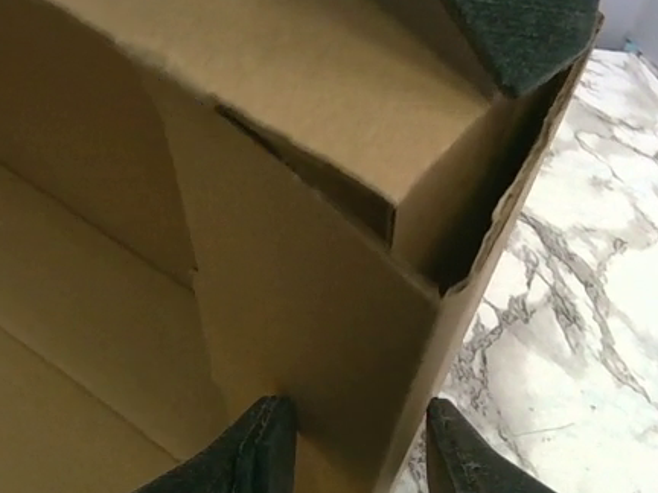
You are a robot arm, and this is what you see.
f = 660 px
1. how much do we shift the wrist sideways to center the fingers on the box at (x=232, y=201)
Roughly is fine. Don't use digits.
Two centimetres to the left.
